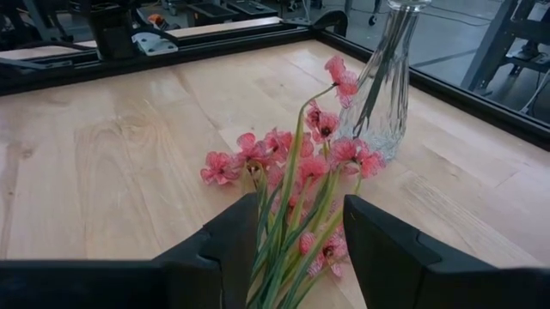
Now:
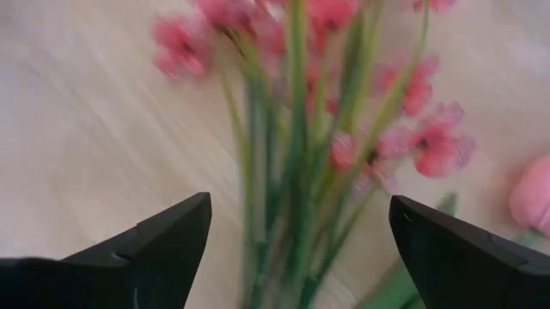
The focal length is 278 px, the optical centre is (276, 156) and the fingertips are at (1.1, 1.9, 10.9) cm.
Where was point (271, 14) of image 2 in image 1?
[278, 165]
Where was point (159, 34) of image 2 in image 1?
[209, 159]
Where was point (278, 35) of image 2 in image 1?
[279, 176]
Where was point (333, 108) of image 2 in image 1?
[305, 219]
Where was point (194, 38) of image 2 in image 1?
[228, 167]
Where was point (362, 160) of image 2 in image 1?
[319, 248]
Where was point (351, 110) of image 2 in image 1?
[317, 219]
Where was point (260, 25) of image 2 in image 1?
[270, 169]
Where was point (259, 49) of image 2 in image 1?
[267, 179]
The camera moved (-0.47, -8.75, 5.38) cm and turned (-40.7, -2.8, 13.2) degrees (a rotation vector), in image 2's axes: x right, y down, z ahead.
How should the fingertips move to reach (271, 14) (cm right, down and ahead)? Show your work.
In image 1: (278, 165)
Lens distortion: small
With the camera's turn undone = (278, 165) rotated by (40.7, 2.8, -13.2) degrees = (269, -69)
Disparity in y = -69 - 14 = -83 px
Pixels from centre = -69 - 156 = -225 px
Depth = (focal length · move down - pixels from centre · move ahead) / disparity = (278 · (-8.75) - (-225) · 5.38) / (-83) = (-2432.5 - (-1210.5)) / (-83) = -1222 / (-83) = 14.7 cm
Right of the camera = (x - centre x) · depth / focal length = (271 - 276) · 14.7 / 278 = -0.3 cm
Down from the camera = (y - centre y) · depth / focal length = (14 - 156) · 14.7 / 278 = -7.5 cm
Offset = (right, down, depth) - fingertips = (-0.3, -7.5, 14.7) - (1.1, 1.9, 10.9) = (-1.4, -9.4, 3.8) cm
Between the fingers? no
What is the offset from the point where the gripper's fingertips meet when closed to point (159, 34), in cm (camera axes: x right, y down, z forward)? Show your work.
In image 1: (209, 159)
Lens distortion: small
With the camera's turn undone = (209, 159) rotated by (40.7, 2.8, -13.2) degrees = (183, -53)
Disparity in y = -53 - 34 = -87 px
Pixels from centre = -53 - 156 = -209 px
Depth = (focal length · move down - pixels from centre · move ahead) / disparity = (278 · (-8.75) - (-209) · 5.38) / (-87) = (-2432.5 - (-1124.42)) / (-87) = -1308.08 / (-87) = 15.0 cm
Right of the camera = (x - centre x) · depth / focal length = (159 - 276) · 15.0 / 278 = -6.3 cm
Down from the camera = (y - centre y) · depth / focal length = (34 - 156) · 15.0 / 278 = -6.6 cm
Offset = (right, down, depth) - fingertips = (-6.3, -6.6, 15.0) - (1.1, 1.9, 10.9) = (-7.4, -8.5, 4.1) cm
Between the fingers? no
